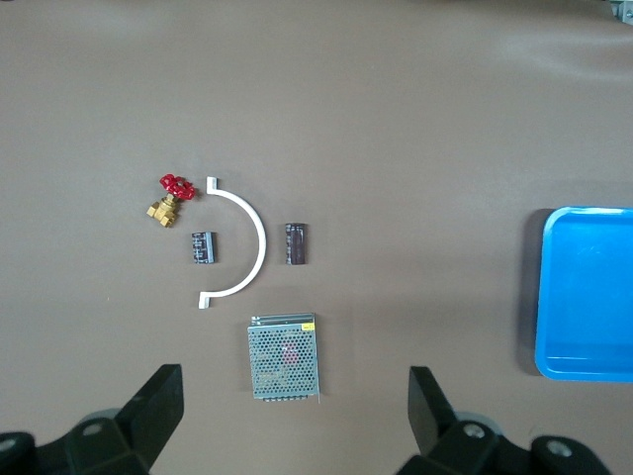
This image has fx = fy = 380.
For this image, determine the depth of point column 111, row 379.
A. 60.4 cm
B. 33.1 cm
A.
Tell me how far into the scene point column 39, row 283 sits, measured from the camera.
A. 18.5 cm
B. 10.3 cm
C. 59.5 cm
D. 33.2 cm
C.
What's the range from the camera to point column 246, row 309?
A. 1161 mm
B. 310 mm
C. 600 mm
C.
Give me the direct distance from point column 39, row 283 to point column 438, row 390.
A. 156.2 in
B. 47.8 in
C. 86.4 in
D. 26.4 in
D.
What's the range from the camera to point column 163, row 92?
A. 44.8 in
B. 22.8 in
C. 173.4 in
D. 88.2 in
B.
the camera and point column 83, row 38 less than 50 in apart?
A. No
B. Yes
B.
